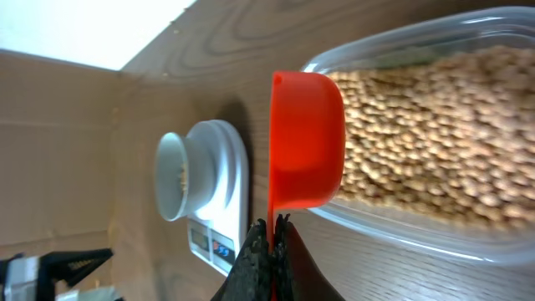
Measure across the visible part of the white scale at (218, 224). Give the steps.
Physical size: about 21.9 cm
Edge pixels: (217, 120), (217, 270)
Size in the image = 270 - 120 = 150 px
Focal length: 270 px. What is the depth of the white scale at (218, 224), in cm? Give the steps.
Distance from the camera = focal length * physical size / size in the image = 270 * 21.9 / 150 = 39.4 cm
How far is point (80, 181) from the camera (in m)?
0.949
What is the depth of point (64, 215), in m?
0.922
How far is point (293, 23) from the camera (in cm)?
31.4
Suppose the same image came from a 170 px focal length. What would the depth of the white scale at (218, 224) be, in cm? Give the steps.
Distance from the camera = focal length * physical size / size in the image = 170 * 21.9 / 150 = 24.8 cm
